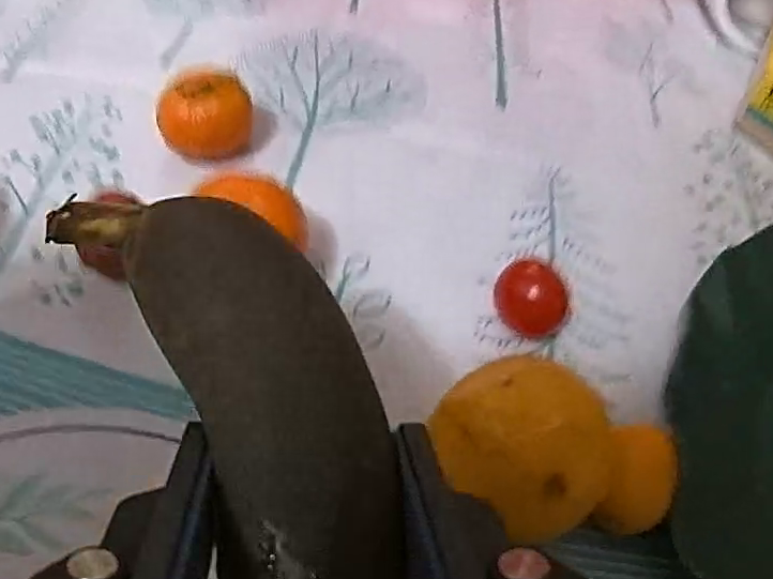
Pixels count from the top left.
Can I get the width of the cherry tomato at <530, 296>? A rough figure will do.
About 1 inch.
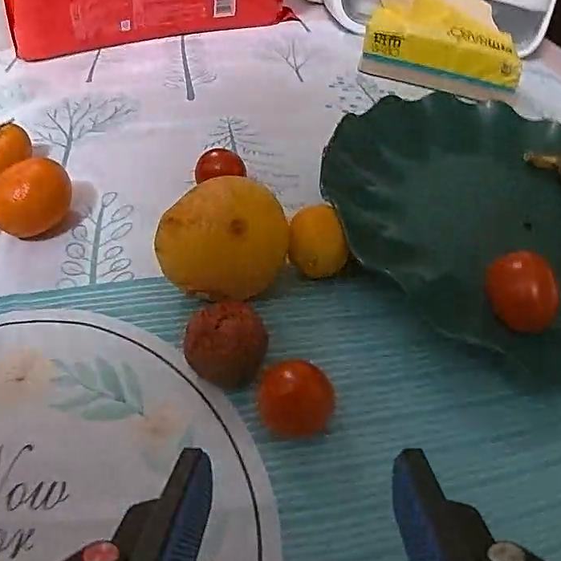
Can I get the width of the small tomato at <297, 396>? A rough figure will do.
About 1 inch.
